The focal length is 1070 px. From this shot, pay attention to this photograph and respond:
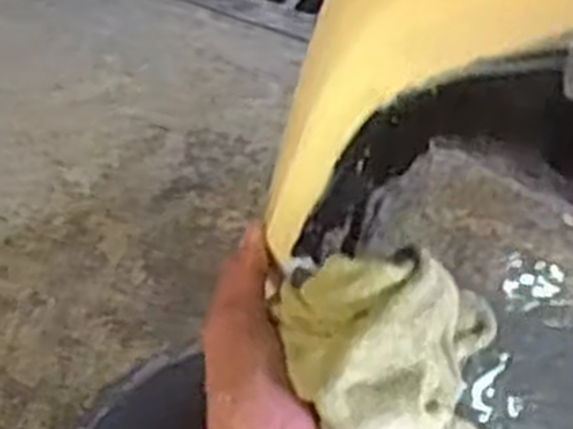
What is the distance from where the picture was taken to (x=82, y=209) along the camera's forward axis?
113.5cm

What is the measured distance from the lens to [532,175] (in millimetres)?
342

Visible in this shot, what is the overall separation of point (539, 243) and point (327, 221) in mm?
741

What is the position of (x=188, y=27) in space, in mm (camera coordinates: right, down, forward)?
(-124, -236, 1330)

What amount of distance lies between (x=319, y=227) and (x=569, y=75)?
0.149 metres

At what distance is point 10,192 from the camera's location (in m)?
1.139

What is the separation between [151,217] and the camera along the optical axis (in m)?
1.126

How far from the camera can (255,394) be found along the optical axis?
41.9cm

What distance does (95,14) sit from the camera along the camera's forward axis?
1.335 metres

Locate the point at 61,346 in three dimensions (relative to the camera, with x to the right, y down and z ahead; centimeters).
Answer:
(-21.7, 12.8, 102.2)

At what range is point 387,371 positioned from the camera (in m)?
0.420

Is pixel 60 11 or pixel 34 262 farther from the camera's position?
pixel 60 11

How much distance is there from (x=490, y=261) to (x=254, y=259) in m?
0.658

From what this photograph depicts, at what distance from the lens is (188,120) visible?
1.236 m

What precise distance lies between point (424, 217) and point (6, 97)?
19.77 inches

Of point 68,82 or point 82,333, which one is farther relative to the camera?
point 68,82

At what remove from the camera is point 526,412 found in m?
0.987

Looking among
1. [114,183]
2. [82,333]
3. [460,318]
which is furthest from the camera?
[114,183]

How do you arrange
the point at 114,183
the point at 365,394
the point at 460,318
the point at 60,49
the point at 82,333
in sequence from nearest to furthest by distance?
the point at 365,394 → the point at 460,318 → the point at 82,333 → the point at 114,183 → the point at 60,49

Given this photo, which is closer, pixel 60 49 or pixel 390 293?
pixel 390 293

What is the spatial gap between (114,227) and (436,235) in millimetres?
337

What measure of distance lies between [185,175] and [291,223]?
2.330 ft

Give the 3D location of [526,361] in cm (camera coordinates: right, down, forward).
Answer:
(22.2, 13.7, 103.4)
